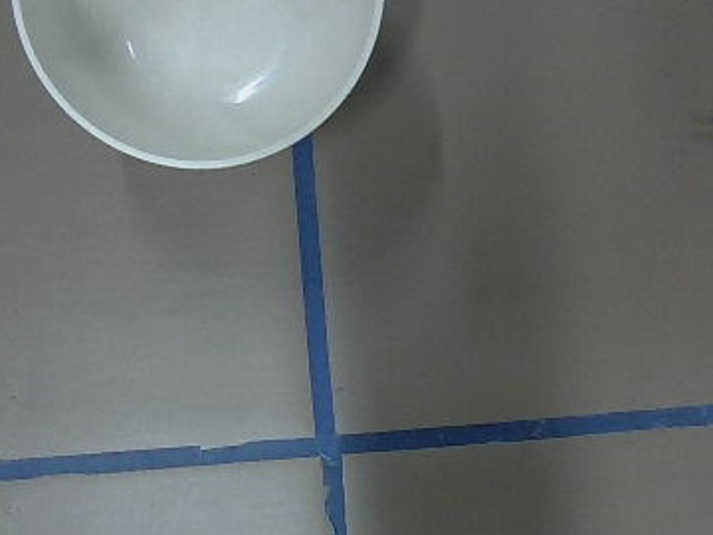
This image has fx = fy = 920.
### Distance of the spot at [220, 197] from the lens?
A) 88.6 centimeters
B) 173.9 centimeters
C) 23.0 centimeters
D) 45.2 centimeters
D)

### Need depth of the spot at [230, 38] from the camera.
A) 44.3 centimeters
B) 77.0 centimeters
A)

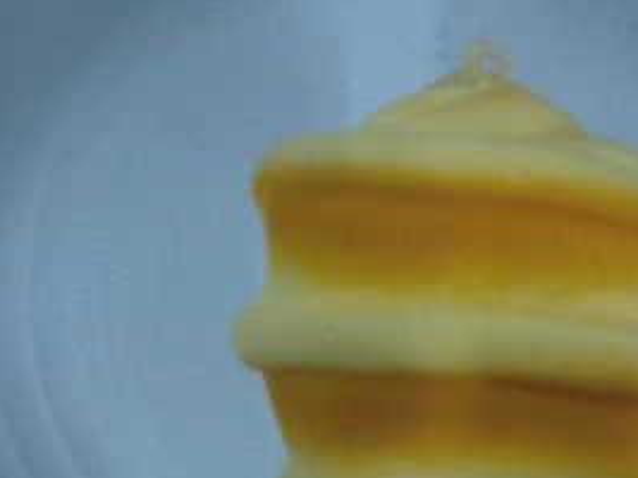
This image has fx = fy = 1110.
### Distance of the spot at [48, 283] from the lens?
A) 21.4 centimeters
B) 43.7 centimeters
A)

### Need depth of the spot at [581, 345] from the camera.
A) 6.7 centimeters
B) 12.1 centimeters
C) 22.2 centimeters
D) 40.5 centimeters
B)

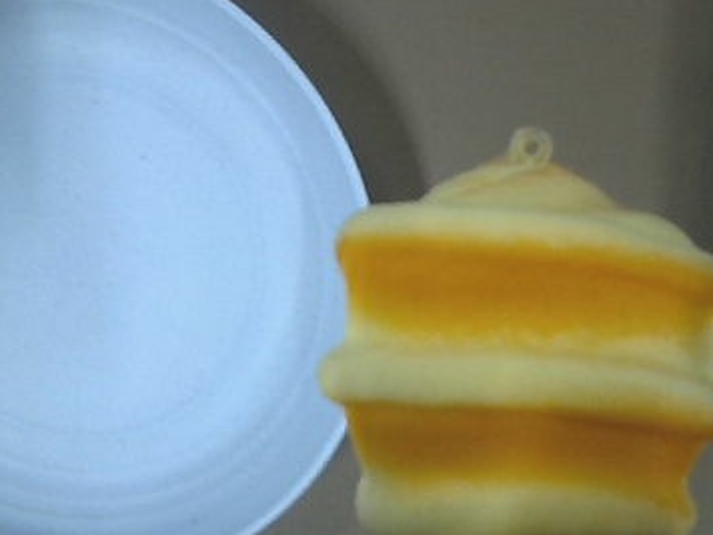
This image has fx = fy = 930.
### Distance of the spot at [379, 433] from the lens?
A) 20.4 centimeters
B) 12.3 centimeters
B)

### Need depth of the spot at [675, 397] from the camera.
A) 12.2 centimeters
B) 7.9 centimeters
A)

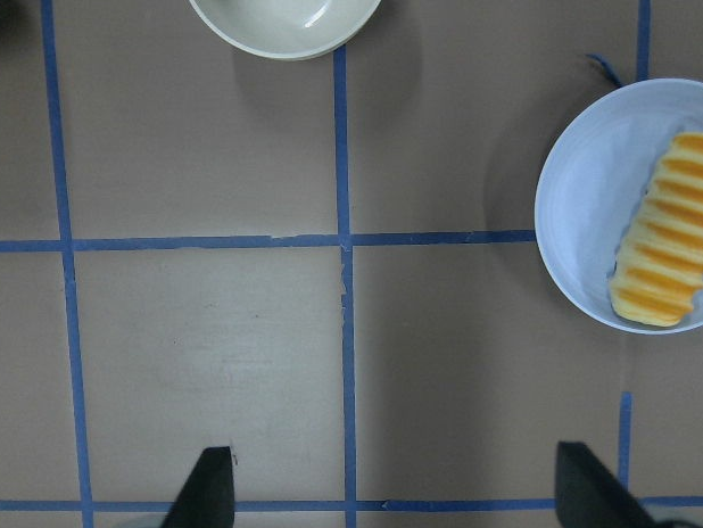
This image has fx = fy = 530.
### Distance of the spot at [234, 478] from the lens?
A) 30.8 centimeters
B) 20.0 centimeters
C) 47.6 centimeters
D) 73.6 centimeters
C)

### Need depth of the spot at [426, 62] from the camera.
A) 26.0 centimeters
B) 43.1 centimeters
B)

